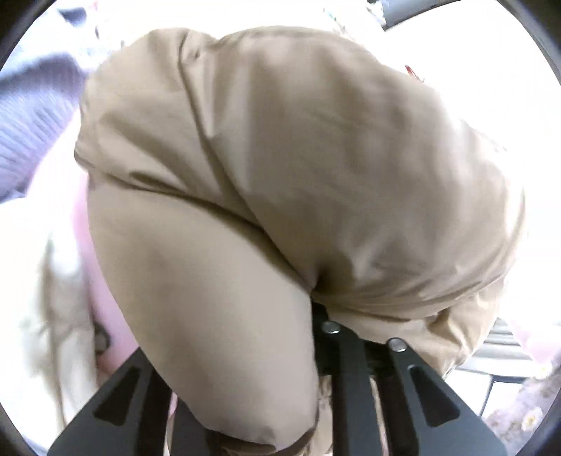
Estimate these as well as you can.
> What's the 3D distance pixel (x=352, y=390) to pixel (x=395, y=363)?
0.02 m
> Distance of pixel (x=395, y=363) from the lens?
0.06 m
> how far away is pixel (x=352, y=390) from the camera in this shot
0.05 m
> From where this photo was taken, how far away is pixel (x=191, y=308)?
0.05 m
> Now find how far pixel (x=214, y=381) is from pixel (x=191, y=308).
0.02 m
